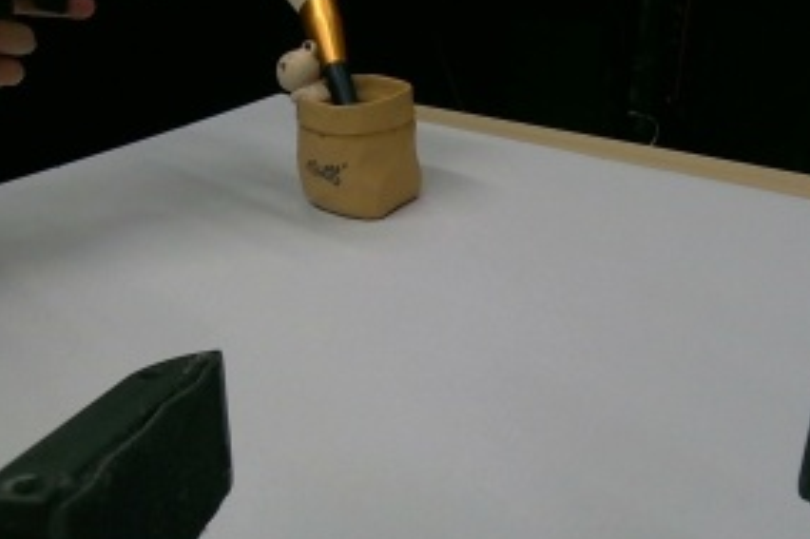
distance the makeup brush at (318, 27) and the small tan pouch at (357, 163)
(in millimeters) Answer: 90 mm
For my lab report, what is the width of the small tan pouch (millimeters)? Answer: 76 mm
